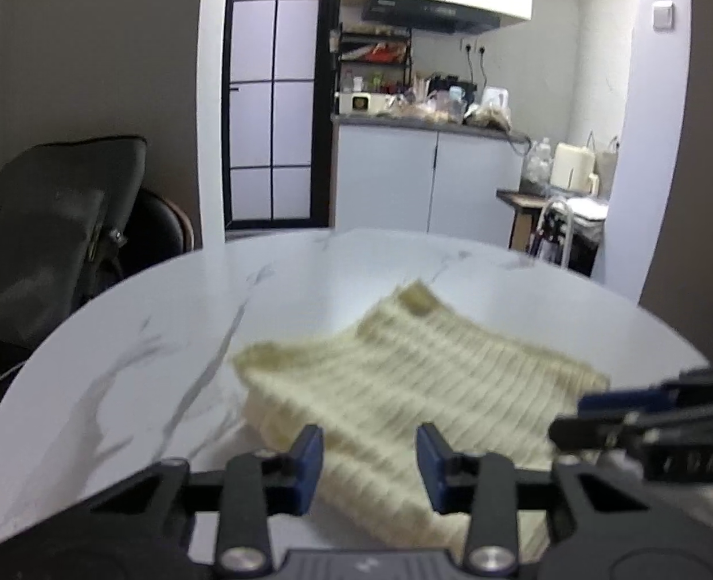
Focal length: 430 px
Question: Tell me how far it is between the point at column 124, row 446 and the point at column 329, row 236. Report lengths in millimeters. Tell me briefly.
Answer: Looks like 358 mm.

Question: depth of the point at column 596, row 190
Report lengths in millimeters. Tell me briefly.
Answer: The point at column 596, row 190 sits about 1961 mm away.

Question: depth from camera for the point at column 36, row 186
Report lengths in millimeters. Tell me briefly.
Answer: Roughly 568 mm.

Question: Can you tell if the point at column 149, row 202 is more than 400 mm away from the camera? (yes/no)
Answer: yes

